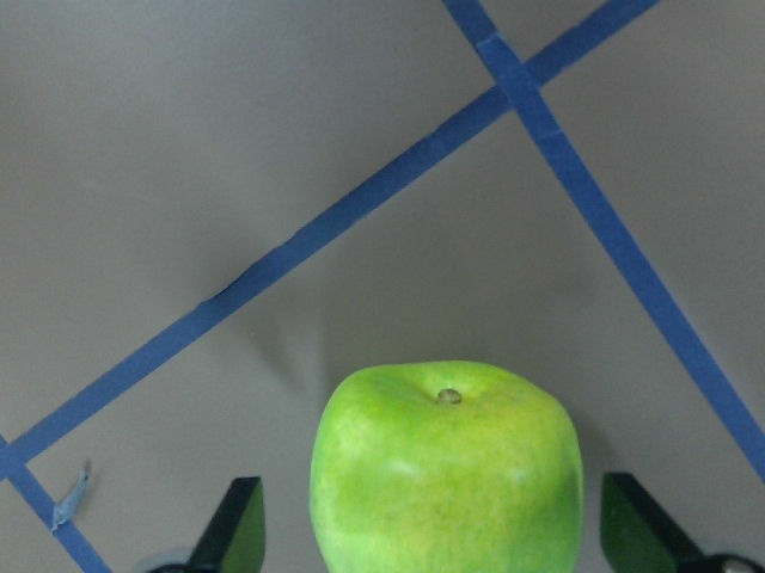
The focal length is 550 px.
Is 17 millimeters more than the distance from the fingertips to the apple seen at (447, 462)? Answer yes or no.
no
